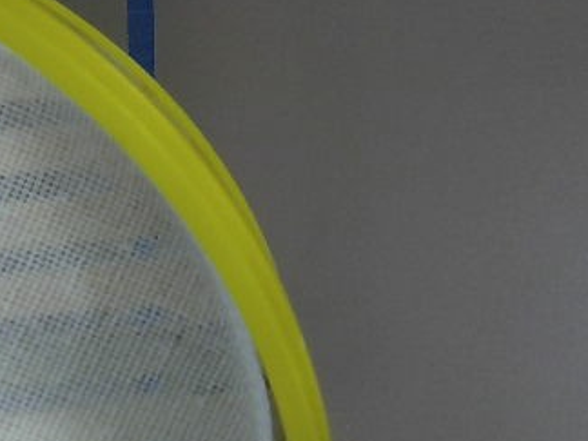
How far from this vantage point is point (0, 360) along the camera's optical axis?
169 mm

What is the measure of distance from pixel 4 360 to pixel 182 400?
0.04 meters

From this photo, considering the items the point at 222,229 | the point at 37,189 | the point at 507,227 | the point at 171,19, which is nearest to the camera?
the point at 222,229

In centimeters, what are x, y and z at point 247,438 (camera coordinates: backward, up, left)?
(-16.5, -4.2, 0.9)

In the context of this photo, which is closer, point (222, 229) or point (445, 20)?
point (222, 229)

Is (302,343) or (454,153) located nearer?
(302,343)

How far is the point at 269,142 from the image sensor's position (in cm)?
32.3

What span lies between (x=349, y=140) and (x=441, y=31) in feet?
0.18

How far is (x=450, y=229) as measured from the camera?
334 mm

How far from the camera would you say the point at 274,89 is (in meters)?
0.32

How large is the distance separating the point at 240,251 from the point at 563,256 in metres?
0.24

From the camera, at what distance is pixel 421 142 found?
329mm

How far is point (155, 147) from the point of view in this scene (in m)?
0.12

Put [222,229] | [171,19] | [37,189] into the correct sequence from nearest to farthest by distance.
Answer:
1. [222,229]
2. [37,189]
3. [171,19]

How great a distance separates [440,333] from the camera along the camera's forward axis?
0.34 m

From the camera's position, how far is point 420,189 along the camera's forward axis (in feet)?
1.08

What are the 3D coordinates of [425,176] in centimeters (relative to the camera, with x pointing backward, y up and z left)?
(-33.0, 1.7, -5.1)

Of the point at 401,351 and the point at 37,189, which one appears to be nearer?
the point at 37,189

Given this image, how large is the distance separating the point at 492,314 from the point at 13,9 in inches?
10.31

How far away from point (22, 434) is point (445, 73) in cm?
21.7

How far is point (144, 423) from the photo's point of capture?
0.17 m

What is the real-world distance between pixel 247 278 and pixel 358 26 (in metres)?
0.21

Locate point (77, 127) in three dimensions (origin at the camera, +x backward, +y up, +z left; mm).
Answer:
(-154, 17, 40)
